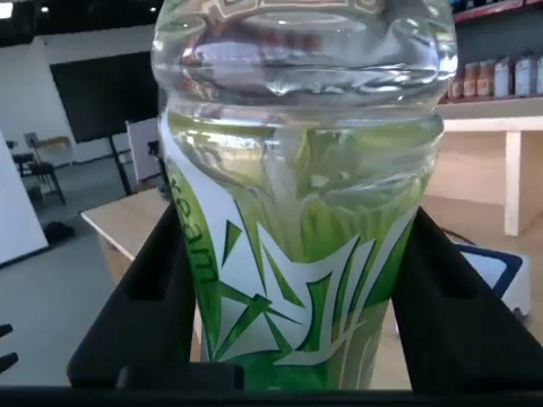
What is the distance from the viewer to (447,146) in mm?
623

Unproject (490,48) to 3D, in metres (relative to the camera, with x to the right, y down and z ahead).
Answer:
(1.219, -0.866, 2.069)

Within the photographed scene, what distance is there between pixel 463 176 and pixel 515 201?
14.8 centimetres

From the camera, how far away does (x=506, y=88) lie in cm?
189.4

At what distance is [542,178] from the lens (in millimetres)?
510

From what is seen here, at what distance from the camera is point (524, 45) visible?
195.0 centimetres

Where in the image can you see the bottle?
(299, 215)

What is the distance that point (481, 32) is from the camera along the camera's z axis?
2068 mm

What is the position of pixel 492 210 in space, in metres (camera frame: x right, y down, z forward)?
(0.346, 0.012, 0.583)

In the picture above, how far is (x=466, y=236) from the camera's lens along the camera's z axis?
1.773 ft

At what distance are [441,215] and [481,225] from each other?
0.241 feet

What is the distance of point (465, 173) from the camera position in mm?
614

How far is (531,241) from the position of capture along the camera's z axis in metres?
0.482
